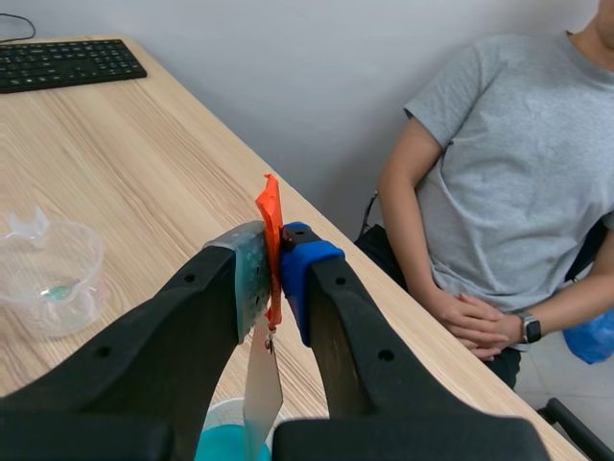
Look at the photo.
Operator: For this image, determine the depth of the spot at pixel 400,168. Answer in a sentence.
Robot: The camera's distance to the spot at pixel 400,168 comes out to 80.9 centimeters.
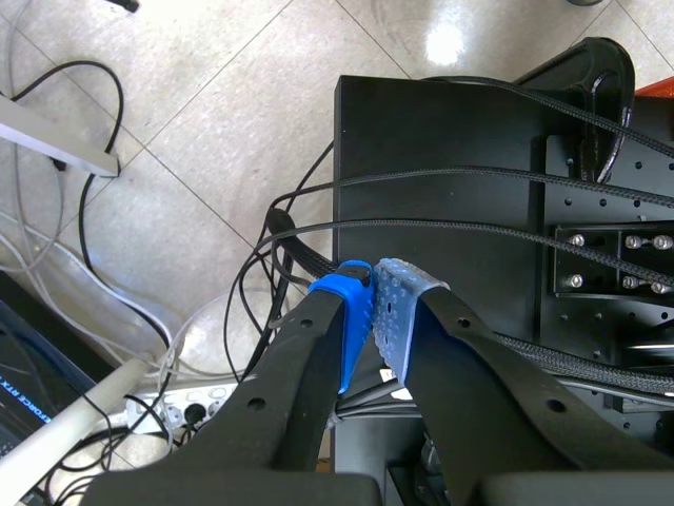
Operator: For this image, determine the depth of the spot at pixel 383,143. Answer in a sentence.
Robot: The camera's distance to the spot at pixel 383,143 comes out to 30.2 centimeters.
